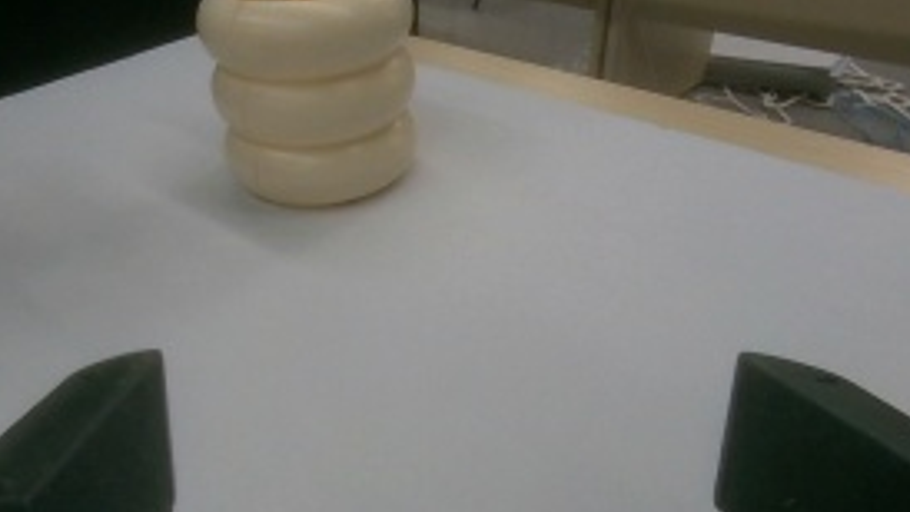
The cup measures 10 cm across.
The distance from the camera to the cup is 33 cm.
